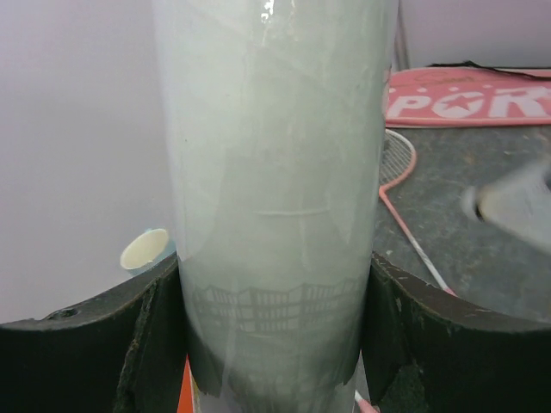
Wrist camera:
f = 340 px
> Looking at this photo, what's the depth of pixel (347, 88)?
3.1 in.
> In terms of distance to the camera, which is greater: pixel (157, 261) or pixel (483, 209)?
Pixel (157, 261).
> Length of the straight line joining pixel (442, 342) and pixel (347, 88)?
2.3 in.
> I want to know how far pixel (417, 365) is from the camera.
3.0 in.
